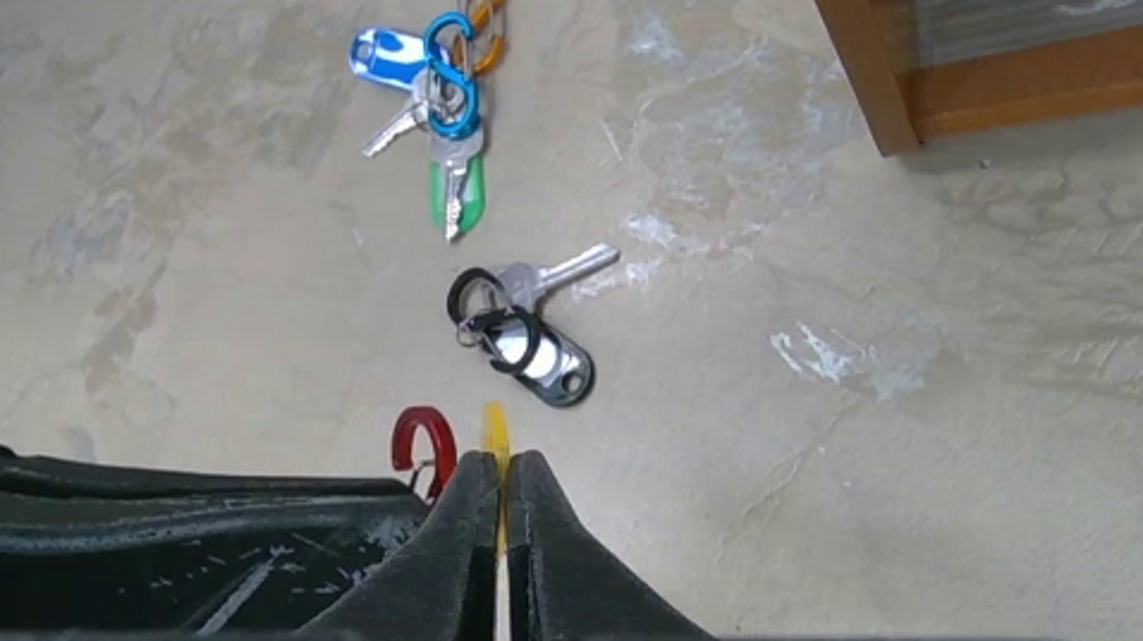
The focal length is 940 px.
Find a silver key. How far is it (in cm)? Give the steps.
Location: (529, 283)
Endpoints: (506, 290), (609, 267)
Apparent span = √((609 - 506)² + (290 - 267)²) = 106 px
True span ≈ 3.9 cm
Distance = focal length · true span / apparent span = 940 · 3.9 / 106 = 34.6 cm
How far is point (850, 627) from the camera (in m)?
0.26
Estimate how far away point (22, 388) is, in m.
0.48
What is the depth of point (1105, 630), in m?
0.23
